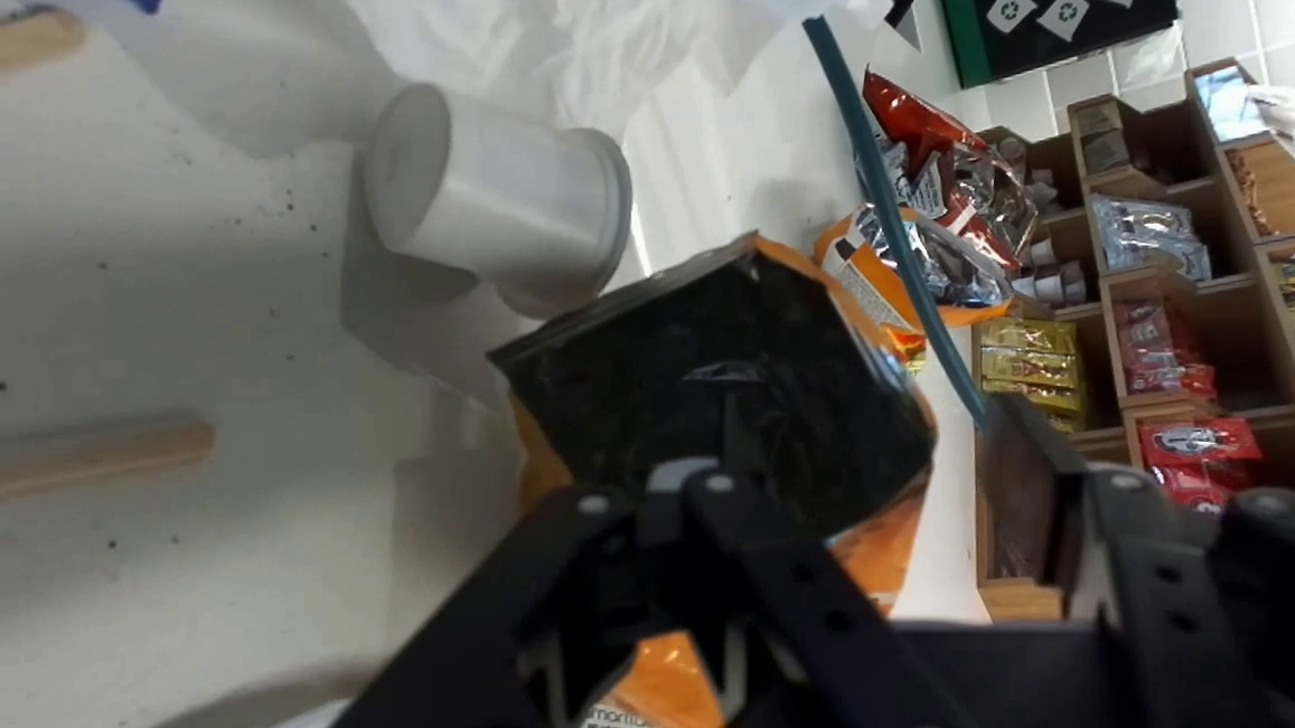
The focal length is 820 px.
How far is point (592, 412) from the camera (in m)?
0.161
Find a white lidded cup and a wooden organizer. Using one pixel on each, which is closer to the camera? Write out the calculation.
White lidded cup: pixel (497, 188), depth ≈ 17.0 cm
Wooden organizer: pixel (1019, 601), depth ≈ 66.5 cm
Compare the depths: 17.0 < 66.5
Closer to the camera: white lidded cup
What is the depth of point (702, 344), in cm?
16.9
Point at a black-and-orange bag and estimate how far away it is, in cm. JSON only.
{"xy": [806, 412], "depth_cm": 16.4}
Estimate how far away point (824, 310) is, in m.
0.176
